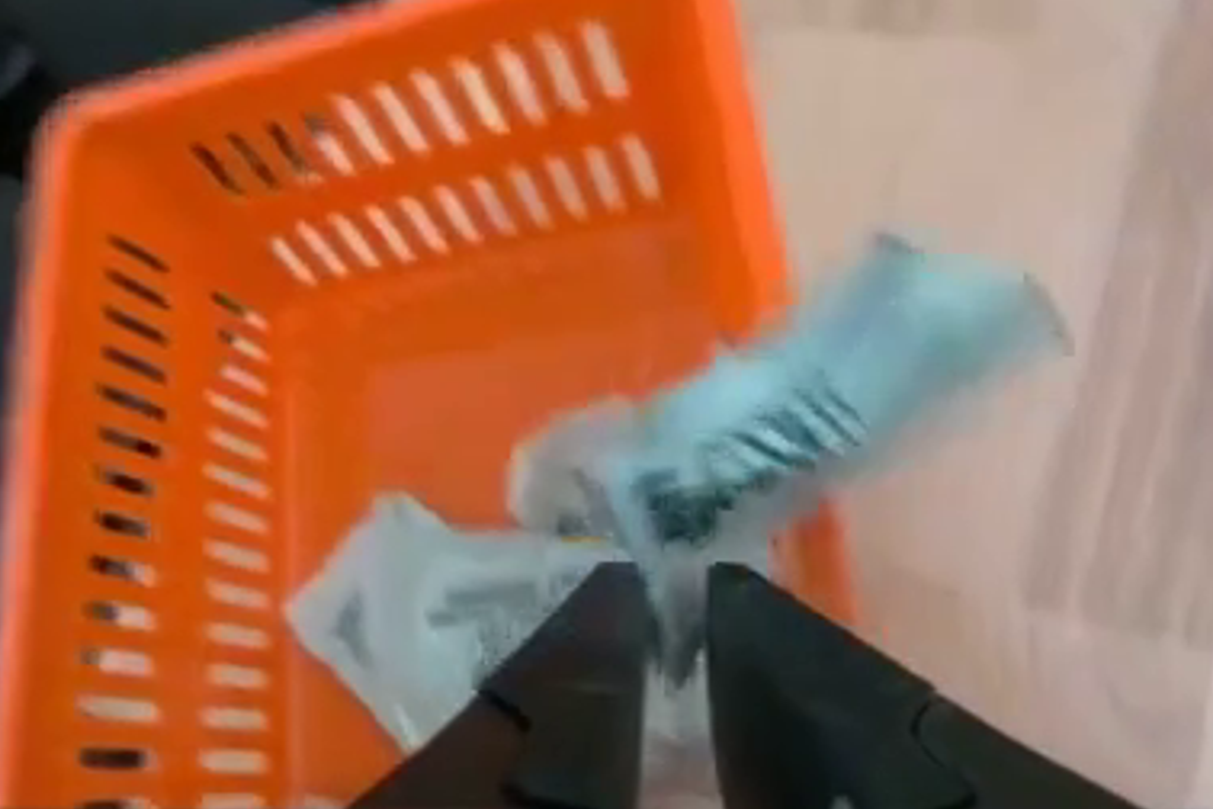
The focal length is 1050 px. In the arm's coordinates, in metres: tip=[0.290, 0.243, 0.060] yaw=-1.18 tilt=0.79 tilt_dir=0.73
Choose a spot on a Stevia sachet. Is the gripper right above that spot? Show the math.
Stevia sachet: at (819, 402)
Where the gripper would land: (761, 685)
Offset right in the picture ≈ 0.018 m
Offset up in the picture ≈ 0.017 m
Picture right, in the arm's axes = (cos(yaw), sin(yaw)) = (cos(-1.18), sin(-1.18)) = (0.381, -0.925)
Picture up, in the arm's axes = (-sin(yaw), cos(yaw)) = (0.925, 0.381)
Move = offset right * picture right + offset up * picture up = 0.018 * (0.381, -0.925) + 0.017 * (0.925, 0.381) = (0.023, -0.010) m
Goal = tip + move = (0.290, 0.243) + (0.023, -0.010) = (0.313, 0.233) m
Distance to move = sqrt(0.023^2 + (-0.010)^2) = 0.025 m
Lined up (within 0.02 m)? 0.025 >= 0.02, so no
